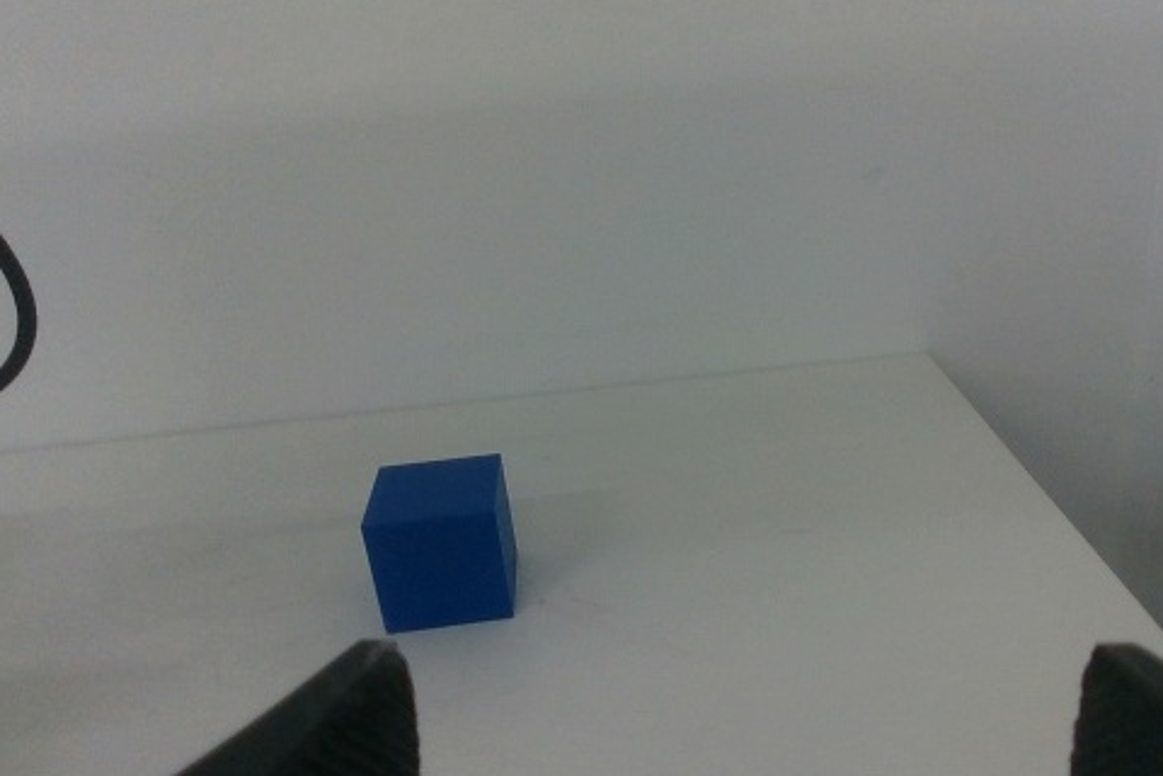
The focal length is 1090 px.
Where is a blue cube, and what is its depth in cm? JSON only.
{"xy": [442, 541], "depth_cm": 43.2}
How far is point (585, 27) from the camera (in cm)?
58.0
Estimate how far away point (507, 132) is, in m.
0.600
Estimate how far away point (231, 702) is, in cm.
41.5
